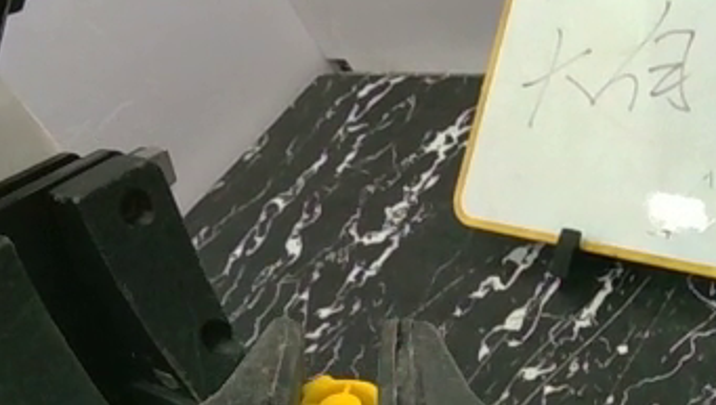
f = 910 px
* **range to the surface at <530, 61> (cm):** 62
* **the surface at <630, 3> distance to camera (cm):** 58
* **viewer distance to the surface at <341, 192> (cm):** 80
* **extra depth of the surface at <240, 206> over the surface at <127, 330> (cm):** 67
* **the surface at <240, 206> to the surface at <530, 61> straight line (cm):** 34
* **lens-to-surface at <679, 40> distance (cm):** 55
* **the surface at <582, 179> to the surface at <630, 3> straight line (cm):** 12
